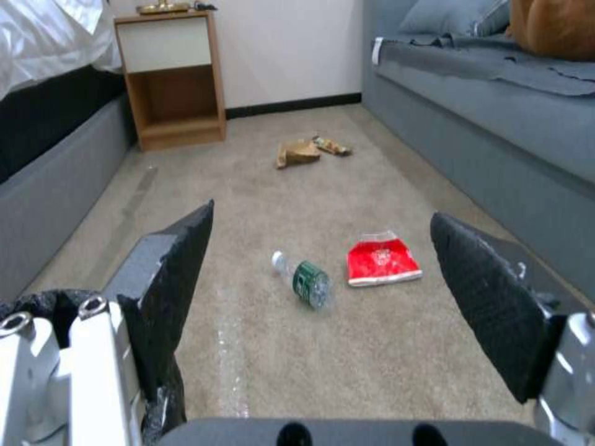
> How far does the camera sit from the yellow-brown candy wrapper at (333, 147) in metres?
1.32 m.
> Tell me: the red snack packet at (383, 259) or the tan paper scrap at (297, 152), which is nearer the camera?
The red snack packet.
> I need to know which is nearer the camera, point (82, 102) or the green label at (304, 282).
The green label at (304, 282).
